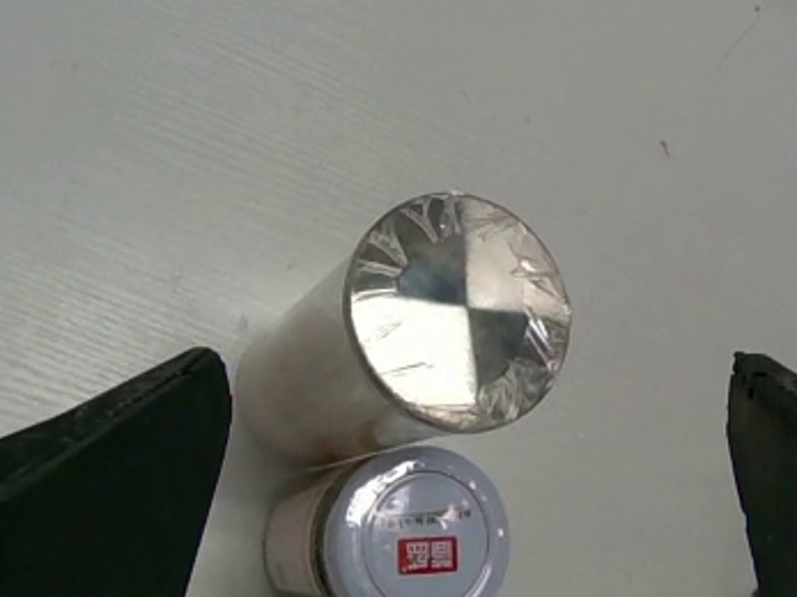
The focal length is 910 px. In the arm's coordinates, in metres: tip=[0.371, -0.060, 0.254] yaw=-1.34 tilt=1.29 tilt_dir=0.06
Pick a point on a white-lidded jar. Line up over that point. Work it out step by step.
White-lidded jar: pixel (393, 536)
Where the gripper would land: (182, 505)
Gap right in the picture ≈ 0.048 m
Gap up in the picture ≈ -0.015 m
Picture right, in the arm's axes = (cos(yaw), sin(yaw)) = (cos(-1.34), sin(-1.34)) = (0.229, -0.973)
Picture up, in the arm's axes = (-sin(yaw), cos(yaw)) = (0.973, 0.229)
Move = gap right × picture right + gap up × picture up = 0.048 × (0.229, -0.973) + (-0.015) × (0.973, 0.229) = (-0.004, -0.050) m
Goal = tip + move = (0.371, -0.060) + (-0.004, -0.050) = (0.367, -0.110) m
Length of the move = √((-0.004)² + (-0.050)²) = 0.050 m
Lined up to begin with (within 0.02 m)? 0.050 ≥ 0.02, so no
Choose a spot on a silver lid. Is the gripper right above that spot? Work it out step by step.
Silver lid: pixel (455, 290)
Where the gripper would land: (182, 505)
Gap right in the picture ≈ 0.038 m
Gap up in the picture ≈ 0.047 m
Picture right, in the arm's axes = (cos(yaw), sin(yaw)) = (cos(-1.34), sin(-1.34)) = (0.229, -0.973)
Picture up, in the arm's axes = (-sin(yaw), cos(yaw)) = (0.973, 0.229)
Move = gap right × picture right + gap up × picture up = 0.038 × (0.229, -0.973) + 0.047 × (0.973, 0.229) = (0.054, -0.026) m
Goal = tip + move = (0.371, -0.060) + (0.054, -0.026) = (0.425, -0.086) m
Length of the move = √(0.054² + (-0.026)²) = 0.060 m
Lined up (within 0.02 m)? 0.060 ≥ 0.02, so no
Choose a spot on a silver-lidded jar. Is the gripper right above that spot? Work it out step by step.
Silver-lidded jar: pixel (435, 331)
Where the gripper would land: (182, 505)
Gap right in the picture ≈ 0.033 m
Gap up in the picture ≈ 0.034 m
Picture right, in the arm's axes = (cos(yaw), sin(yaw)) = (cos(-1.34), sin(-1.34)) = (0.229, -0.973)
Picture up, in the arm's axes = (-sin(yaw), cos(yaw)) = (0.973, 0.229)
Move = gap right × picture right + gap up × picture up = 0.033 × (0.229, -0.973) + 0.034 × (0.973, 0.229) = (0.041, -0.024) m
Goal = tip + move = (0.371, -0.060) + (0.041, -0.024) = (0.412, -0.084) m
Length of the move = √(0.041² + (-0.024)²) = 0.048 m
Lined up (within 0.02 m)? 0.048 ≥ 0.02, so no
